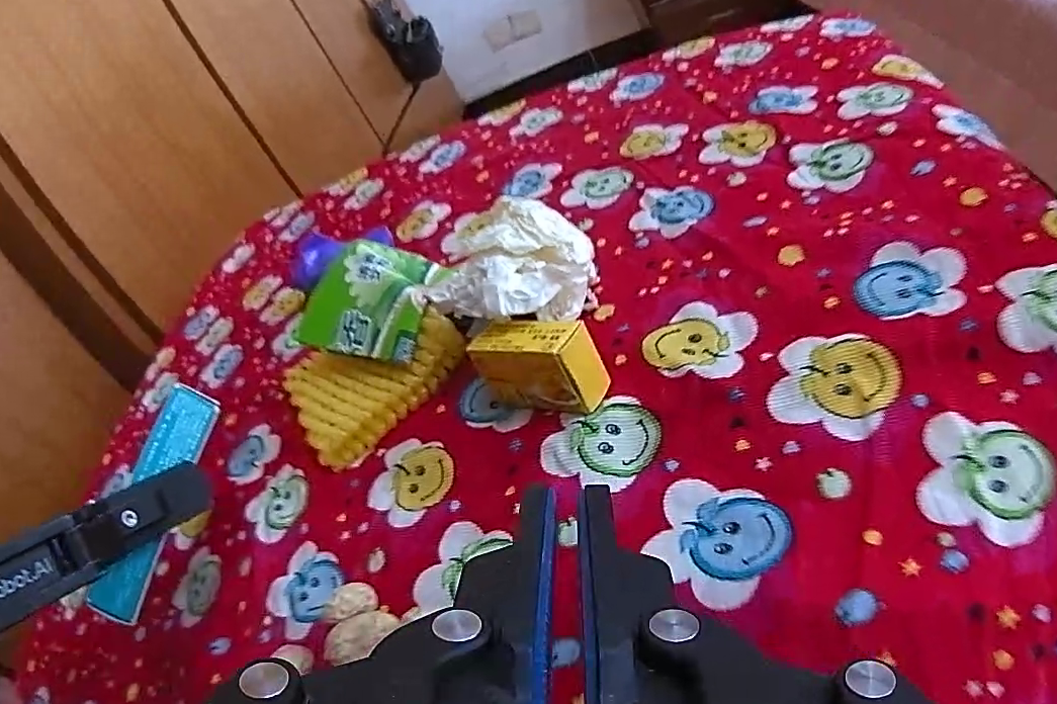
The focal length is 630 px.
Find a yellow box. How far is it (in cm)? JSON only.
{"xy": [531, 362], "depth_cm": 19.6}
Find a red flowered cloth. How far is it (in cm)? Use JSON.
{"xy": [857, 330], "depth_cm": 17.7}
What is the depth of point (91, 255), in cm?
48.1
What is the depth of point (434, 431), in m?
0.231
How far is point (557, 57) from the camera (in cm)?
189.3
